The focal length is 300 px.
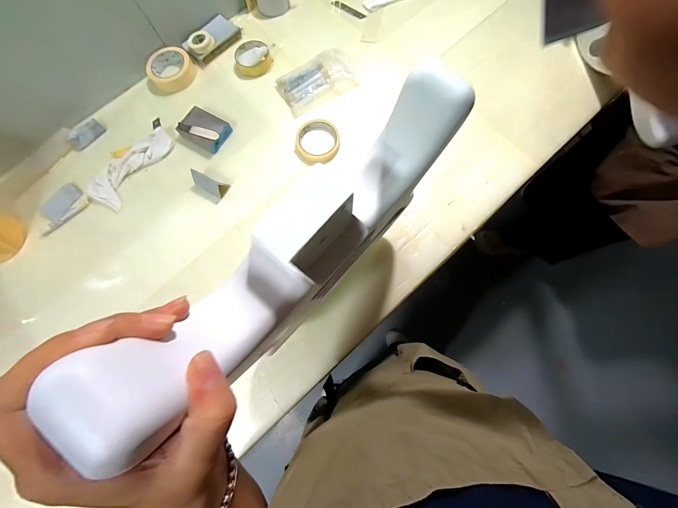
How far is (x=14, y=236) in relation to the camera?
0.62m

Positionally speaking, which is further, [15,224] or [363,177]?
[15,224]

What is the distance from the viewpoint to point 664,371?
1013mm

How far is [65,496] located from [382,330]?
1124mm

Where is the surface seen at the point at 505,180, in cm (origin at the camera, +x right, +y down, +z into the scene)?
(32.6, -14.4, 58.3)

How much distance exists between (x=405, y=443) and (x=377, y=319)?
1.080ft

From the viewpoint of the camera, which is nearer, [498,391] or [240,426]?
[240,426]

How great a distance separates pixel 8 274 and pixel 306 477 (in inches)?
29.33

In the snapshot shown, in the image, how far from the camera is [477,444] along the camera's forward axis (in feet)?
0.64

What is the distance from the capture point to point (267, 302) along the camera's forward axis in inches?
7.07

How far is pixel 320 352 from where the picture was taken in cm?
52.7

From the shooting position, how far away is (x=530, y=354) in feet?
3.76

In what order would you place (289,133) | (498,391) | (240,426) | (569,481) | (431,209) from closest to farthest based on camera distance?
(569,481)
(240,426)
(431,209)
(289,133)
(498,391)

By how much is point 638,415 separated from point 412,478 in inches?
59.36

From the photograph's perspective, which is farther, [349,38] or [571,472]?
[349,38]

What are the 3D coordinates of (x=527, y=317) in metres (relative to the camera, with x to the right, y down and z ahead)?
(0.746, 0.253, 1.177)

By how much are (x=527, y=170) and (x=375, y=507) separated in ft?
2.06

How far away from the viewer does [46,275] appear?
601 millimetres

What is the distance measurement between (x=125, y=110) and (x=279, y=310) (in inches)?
29.48

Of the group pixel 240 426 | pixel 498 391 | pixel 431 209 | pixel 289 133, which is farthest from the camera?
pixel 498 391

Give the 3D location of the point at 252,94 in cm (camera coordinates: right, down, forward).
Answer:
(-19.5, -36.2, 67.4)

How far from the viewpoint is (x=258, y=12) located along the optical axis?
0.73 meters

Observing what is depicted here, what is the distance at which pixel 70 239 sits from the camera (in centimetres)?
58.7
